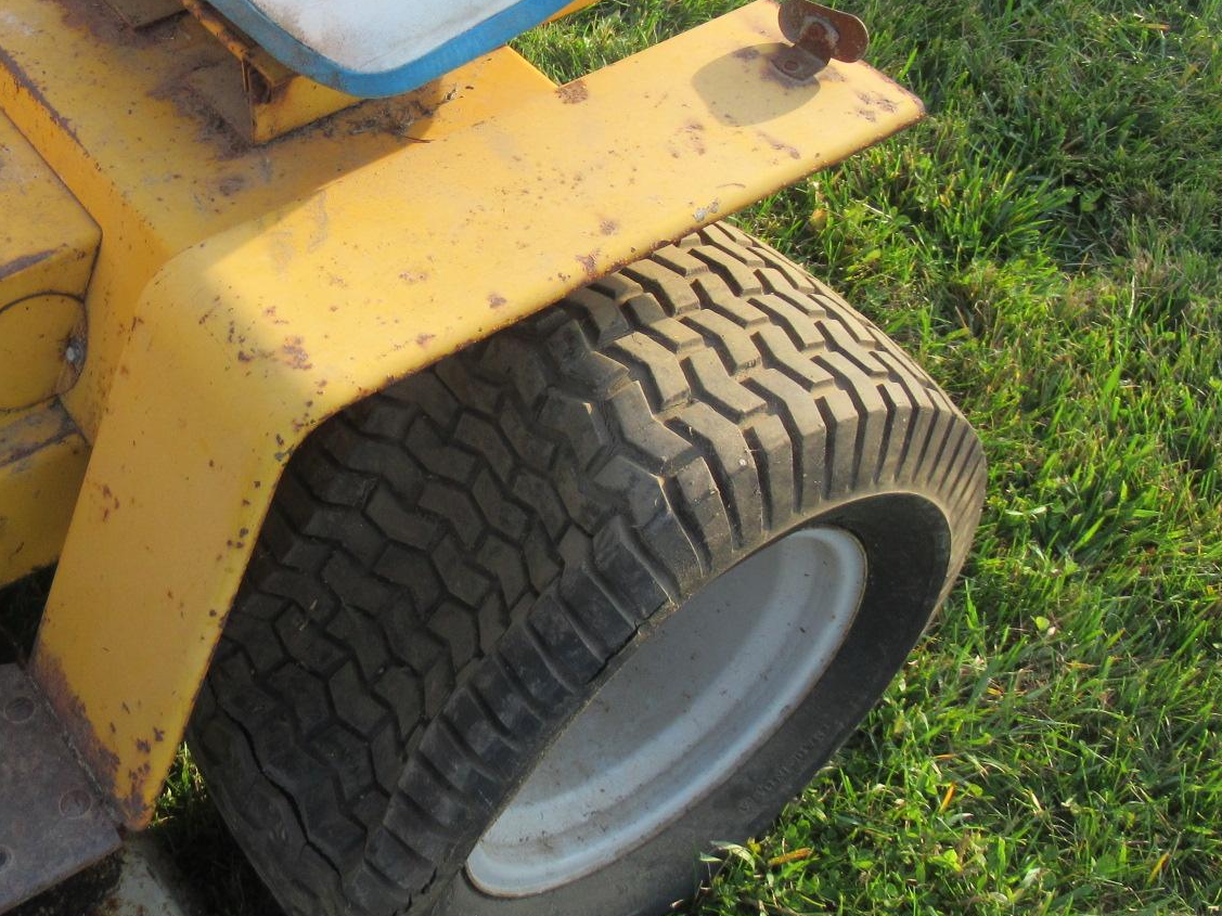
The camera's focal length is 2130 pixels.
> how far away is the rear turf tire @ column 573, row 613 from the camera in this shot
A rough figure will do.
It's about 109 centimetres away.
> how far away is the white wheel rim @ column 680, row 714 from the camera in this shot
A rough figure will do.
It's about 139 centimetres away.
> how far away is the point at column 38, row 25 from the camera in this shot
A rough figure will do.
It's about 121 centimetres away.
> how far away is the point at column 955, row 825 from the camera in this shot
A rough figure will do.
It's about 147 centimetres away.
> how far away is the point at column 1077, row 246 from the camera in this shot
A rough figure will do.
It's about 192 centimetres away.
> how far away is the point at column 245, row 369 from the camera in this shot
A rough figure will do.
It's about 100 centimetres away.
